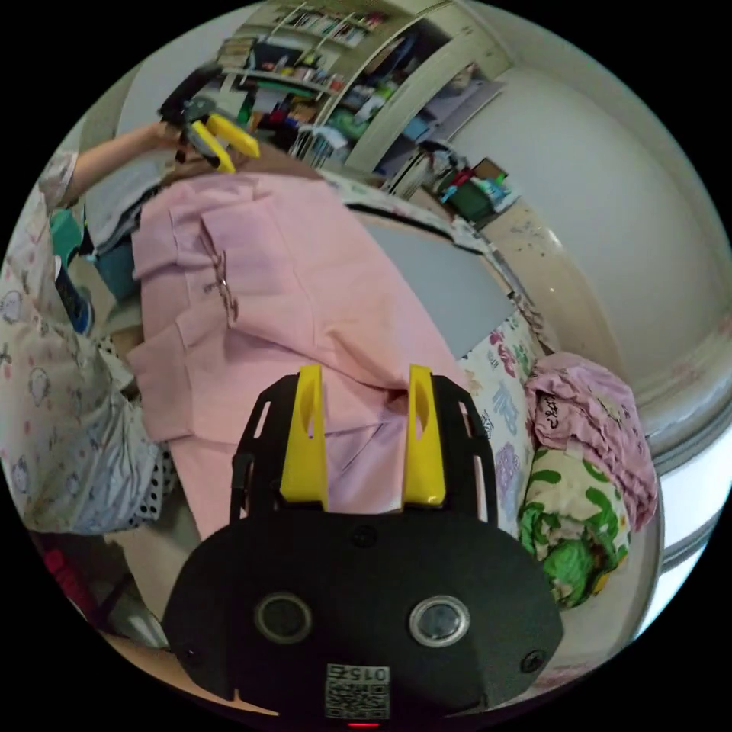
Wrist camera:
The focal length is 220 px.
Prompt: At what distance from the camera does the spot at pixel x=513, y=423 appear? No need to be exact. Spell it out.
Response: five hundred forty-nine millimetres

Prompt: Is the spot at pixel x=493, y=415 farther from the camera than the spot at pixel x=508, y=332? Answer yes or no.
Response: no

Prompt: Tell me the depth offset from the spot at pixel x=415, y=264 to the spot at pixel x=361, y=190. No need to be exact. Spell it out.
Response: one hundred fifty-one millimetres

Prompt: From the spot at pixel x=508, y=321, how far is the spot at pixel x=513, y=423? No need to be exact. Spell it out.
Response: six hundred sixty-three millimetres

Prompt: Is the gap between the camera and the spot at pixel x=508, y=321 smaller than 2000 millimetres? Answer yes or no.
Response: yes

